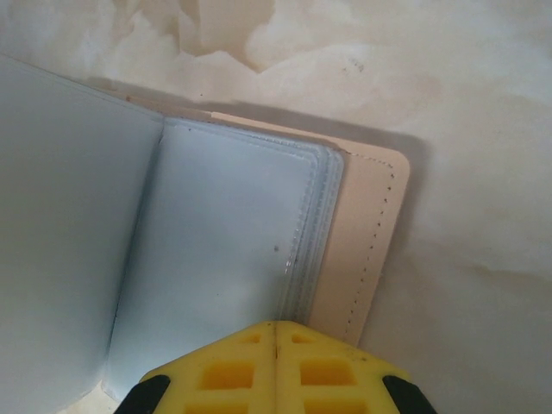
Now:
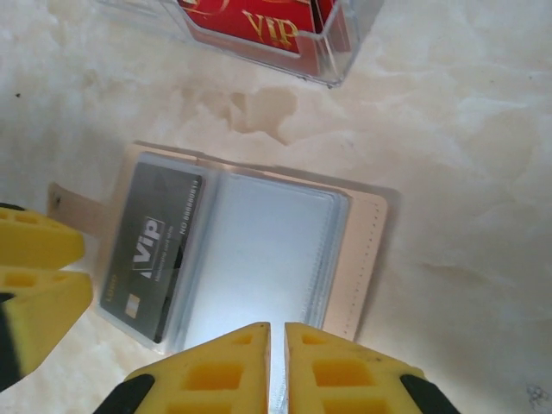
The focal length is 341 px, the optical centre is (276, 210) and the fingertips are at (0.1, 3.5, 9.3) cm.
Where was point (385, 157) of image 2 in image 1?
[417, 86]
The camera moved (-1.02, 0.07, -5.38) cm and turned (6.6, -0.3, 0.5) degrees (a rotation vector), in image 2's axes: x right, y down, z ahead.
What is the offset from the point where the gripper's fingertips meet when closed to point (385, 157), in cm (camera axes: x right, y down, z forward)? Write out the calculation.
Same point in image 1: (417, 86)
Lens distortion: small
With the camera's turn undone = (417, 86) rotated by (-6.6, 0.3, -0.5) degrees = (413, 127)
Disparity in y = 127 - 157 = -30 px
Pixels from centre = 127 - 210 = -83 px
Depth = (focal length * move down - pixels from centre * move ahead) / disparity = (341 * 0.07 - (-83) * (-5.38)) / (-30) = (23.87 - 446.54) / (-30) = -422.67 / (-30) = 14.1 cm
Right of the camera = (x - centre x) * depth / focal length = (385 - 276) * 14.1 / 341 = 4.5 cm
Down from the camera = (y - centre y) * depth / focal length = (157 - 210) * 14.1 / 341 = -2.2 cm
Offset = (right, down, depth) - fingertips = (4.5, -2.2, 14.1) - (0.1, 3.5, 9.3) = (4.4, -5.7, 4.8) cm
Would closing now pinch that exact spot? no
